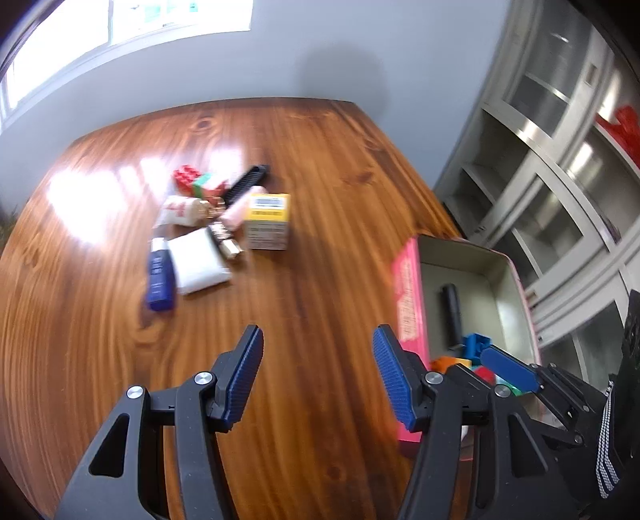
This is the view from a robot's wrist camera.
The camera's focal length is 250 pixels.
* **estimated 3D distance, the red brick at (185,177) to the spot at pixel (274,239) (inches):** 7.3
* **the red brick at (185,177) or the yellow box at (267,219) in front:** yellow box
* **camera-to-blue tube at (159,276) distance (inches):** 8.8
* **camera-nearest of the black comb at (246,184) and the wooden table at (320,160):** black comb
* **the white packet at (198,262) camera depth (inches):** 9.7
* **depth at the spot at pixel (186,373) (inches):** 7.8
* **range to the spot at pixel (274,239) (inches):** 10.7
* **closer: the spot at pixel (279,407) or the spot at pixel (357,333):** spot at pixel (279,407)
